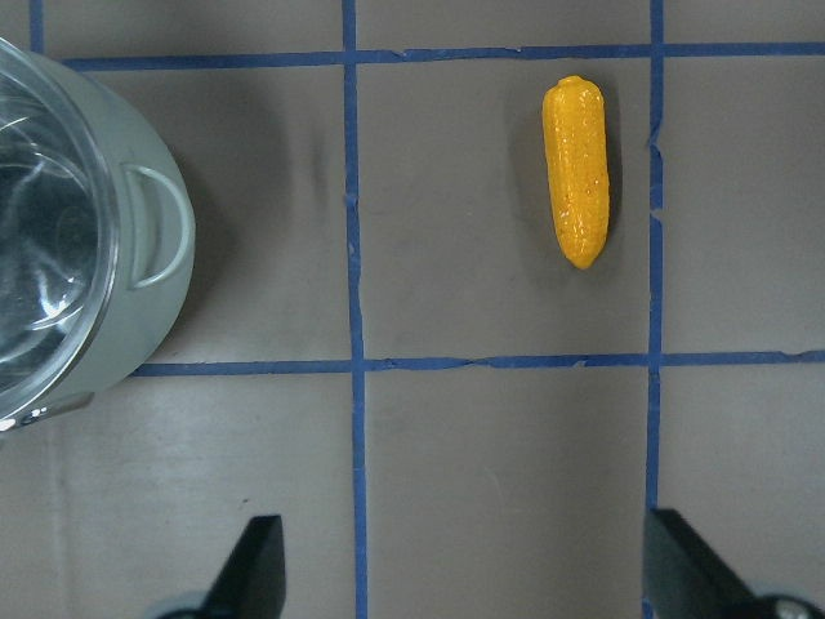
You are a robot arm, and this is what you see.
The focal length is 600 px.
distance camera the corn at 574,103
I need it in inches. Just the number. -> 16.7
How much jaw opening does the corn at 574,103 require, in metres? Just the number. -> 0.041
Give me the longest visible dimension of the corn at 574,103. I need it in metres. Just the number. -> 0.138
